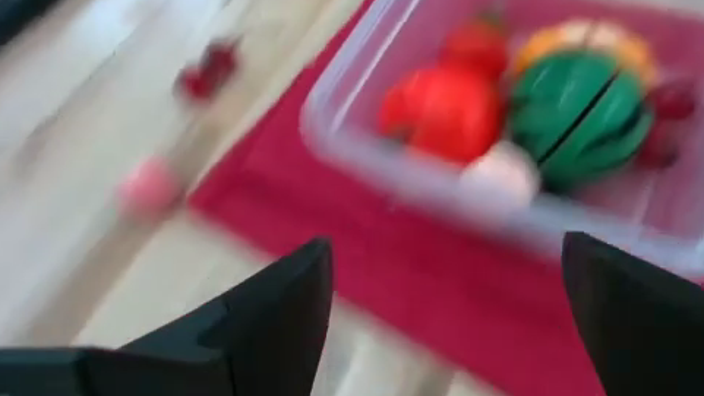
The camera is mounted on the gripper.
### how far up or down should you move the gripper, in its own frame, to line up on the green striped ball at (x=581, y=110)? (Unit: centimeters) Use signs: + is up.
1.4

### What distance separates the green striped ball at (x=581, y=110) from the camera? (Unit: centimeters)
19.1

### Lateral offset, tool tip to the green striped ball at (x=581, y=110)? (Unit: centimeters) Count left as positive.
-6.2

